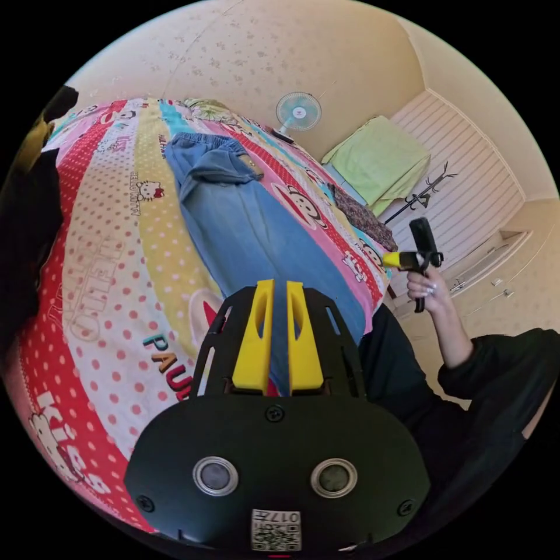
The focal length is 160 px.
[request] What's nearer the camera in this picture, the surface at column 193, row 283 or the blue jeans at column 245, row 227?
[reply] The surface at column 193, row 283
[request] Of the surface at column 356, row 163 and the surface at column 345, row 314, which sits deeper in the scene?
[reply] The surface at column 356, row 163
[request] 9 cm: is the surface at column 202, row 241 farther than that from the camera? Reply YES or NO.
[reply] YES
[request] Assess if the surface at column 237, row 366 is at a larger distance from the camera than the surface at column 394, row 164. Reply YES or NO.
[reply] NO
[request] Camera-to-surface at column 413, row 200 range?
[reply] 152.0 cm
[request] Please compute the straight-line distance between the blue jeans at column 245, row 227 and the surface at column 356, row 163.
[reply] 219.0 cm
